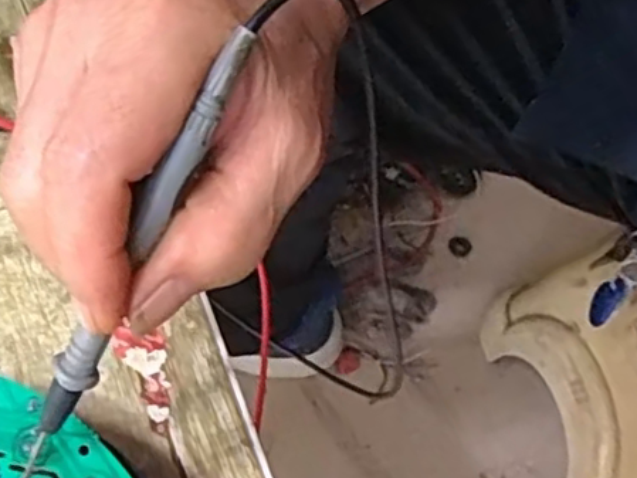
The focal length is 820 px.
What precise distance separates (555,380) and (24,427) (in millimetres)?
619

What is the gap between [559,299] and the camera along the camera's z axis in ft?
2.636

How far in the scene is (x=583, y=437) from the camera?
0.756 m

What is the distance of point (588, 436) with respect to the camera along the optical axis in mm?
749

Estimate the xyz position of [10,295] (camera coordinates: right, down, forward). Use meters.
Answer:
(-0.123, 0.023, 0.314)

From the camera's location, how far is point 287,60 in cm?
22.3

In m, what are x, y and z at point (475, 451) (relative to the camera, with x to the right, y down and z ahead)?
(0.145, 0.203, 0.841)

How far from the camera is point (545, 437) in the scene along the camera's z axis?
86.3 cm

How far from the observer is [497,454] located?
0.845 meters

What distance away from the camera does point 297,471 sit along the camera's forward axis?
78.4 centimetres

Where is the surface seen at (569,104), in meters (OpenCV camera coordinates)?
(0.131, -0.073, 0.469)

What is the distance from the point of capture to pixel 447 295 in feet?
3.127

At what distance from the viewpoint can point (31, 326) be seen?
1.013ft

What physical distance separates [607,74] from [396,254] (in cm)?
50.2

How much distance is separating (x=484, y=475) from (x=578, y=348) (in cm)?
15.8
